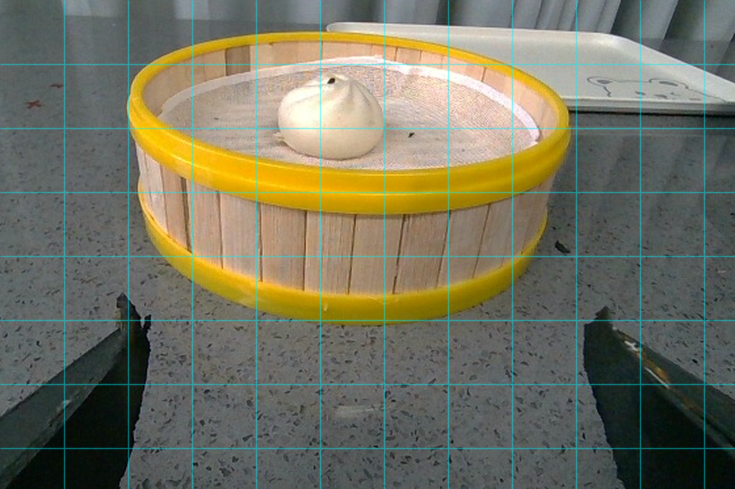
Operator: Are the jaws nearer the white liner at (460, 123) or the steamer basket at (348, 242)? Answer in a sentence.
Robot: Measured against the white liner at (460, 123) and the steamer basket at (348, 242), the gripper tips sit closer to the steamer basket.
